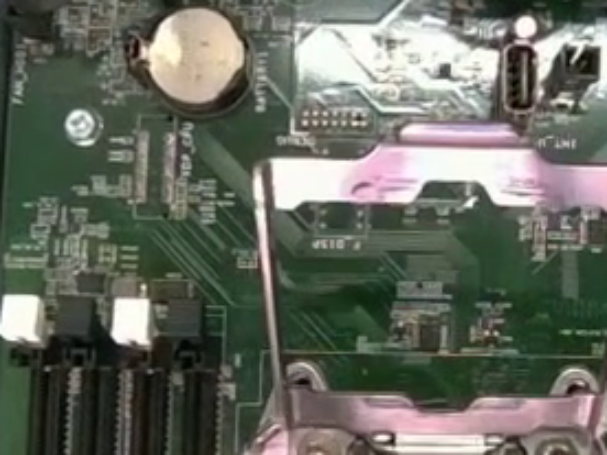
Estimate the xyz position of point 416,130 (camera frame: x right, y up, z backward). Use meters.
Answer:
(0.024, 0.020, -0.180)

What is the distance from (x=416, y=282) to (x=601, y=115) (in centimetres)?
5.2

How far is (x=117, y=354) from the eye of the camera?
6.88 inches

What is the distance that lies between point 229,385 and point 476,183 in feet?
0.213

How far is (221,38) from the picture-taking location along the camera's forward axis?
7.16 inches

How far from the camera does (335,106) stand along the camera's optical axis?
0.602ft

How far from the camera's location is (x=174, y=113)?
0.613 ft

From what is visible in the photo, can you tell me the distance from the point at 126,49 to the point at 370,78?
0.163 feet

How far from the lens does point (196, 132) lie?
0.186 m

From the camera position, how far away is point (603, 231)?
0.174 meters

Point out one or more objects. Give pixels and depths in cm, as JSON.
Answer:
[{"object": "cpu cover", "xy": [447, 163], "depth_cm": 17.9}]

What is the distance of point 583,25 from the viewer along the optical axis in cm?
18.0

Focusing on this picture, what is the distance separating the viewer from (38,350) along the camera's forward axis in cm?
17.3

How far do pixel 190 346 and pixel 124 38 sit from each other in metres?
0.067

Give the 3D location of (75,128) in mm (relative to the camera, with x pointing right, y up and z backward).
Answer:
(-46, 20, -188)
